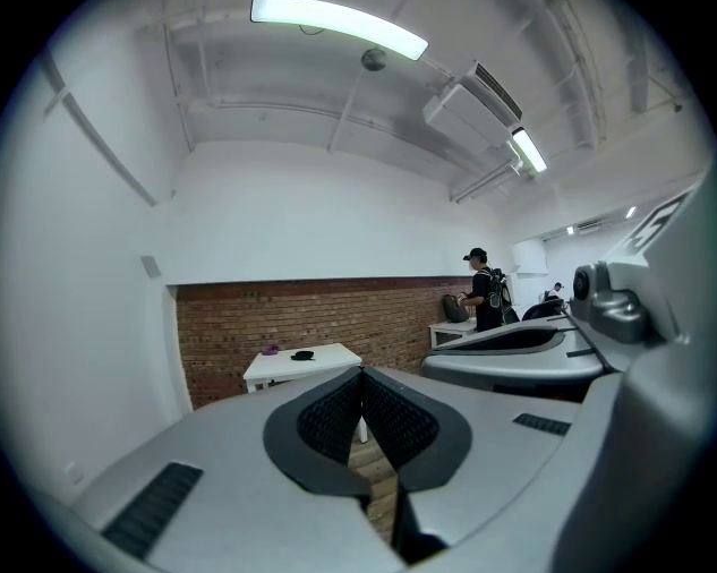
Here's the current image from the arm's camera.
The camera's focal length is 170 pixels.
How far away does pixel x=451, y=142 sit from the point where this was shot? Round it. -> 1.9 m
Give the depth of pixel x=400, y=202 relative to the camera. Round it. -> 2.2 m
distance from pixel x=218, y=220 to pixel x=451, y=142? Round it. -> 3.2 m
Could you work out the distance between pixel x=433, y=324 and pixel x=400, y=202? Round it. -> 1.8 m
Of the two, pixel x=218, y=220 and pixel x=289, y=377, which one is farther back? -> Pixel x=218, y=220
What's the depth to pixel x=433, y=324? Round it. -> 2.3 m
distance from camera to pixel x=459, y=239? Round it. -> 2.6 m
